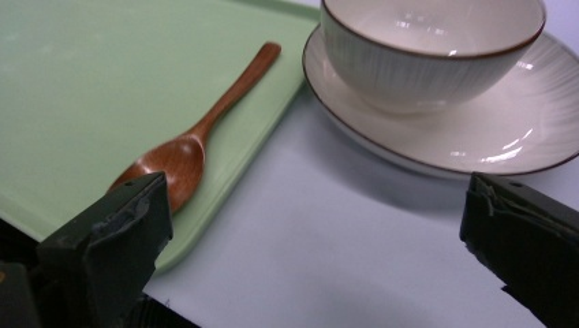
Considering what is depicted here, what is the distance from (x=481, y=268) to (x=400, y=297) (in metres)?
0.05

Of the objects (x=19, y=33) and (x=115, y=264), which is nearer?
(x=115, y=264)

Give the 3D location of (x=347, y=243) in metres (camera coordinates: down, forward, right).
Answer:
(0.042, 0.156, 0.031)

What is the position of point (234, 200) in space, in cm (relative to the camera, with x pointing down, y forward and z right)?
(2.1, 17.2, -3.2)

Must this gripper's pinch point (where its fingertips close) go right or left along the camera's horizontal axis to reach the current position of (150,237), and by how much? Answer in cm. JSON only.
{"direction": "left", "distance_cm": 4.5}

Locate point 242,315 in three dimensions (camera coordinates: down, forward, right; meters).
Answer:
(0.070, 0.137, -0.022)

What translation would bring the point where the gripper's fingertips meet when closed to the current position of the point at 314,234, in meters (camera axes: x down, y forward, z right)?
(0.031, 0.047, 0.005)

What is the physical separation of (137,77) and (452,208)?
0.24 metres

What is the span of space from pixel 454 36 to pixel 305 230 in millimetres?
164

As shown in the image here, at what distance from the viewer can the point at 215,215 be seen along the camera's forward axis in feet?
0.54

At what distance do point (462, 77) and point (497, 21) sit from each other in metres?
0.08

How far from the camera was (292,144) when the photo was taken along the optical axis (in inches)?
7.73

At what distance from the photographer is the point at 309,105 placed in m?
0.22

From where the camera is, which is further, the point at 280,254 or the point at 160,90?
the point at 160,90

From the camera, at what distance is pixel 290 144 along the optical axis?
0.644 feet

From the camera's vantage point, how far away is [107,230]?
0.06 m

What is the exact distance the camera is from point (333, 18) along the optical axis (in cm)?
14.9

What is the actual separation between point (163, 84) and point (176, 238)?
0.13 m

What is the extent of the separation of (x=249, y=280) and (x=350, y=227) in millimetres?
60

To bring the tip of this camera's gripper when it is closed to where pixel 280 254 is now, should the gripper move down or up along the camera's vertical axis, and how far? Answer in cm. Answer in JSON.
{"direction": "down", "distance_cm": 4.0}

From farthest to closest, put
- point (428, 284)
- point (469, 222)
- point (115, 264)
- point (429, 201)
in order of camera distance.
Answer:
point (429, 201) → point (428, 284) → point (469, 222) → point (115, 264)

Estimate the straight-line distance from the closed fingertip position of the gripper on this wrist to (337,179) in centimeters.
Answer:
7.1

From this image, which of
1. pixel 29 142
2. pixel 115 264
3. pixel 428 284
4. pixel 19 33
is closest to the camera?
pixel 115 264

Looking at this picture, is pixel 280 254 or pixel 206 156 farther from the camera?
pixel 206 156

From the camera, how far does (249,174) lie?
7.18 inches

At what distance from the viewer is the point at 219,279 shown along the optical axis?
0.480 feet

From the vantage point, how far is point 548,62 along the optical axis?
8.02 inches
